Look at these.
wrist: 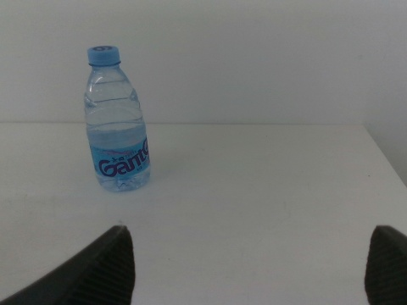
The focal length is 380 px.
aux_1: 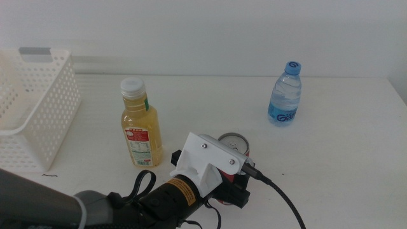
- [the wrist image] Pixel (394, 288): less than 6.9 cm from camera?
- No
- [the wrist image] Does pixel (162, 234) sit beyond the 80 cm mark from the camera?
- No
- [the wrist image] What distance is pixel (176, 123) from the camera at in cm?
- 65.4 cm
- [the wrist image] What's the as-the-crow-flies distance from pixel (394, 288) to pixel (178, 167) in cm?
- 43.1 cm
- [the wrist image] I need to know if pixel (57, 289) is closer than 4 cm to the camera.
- No
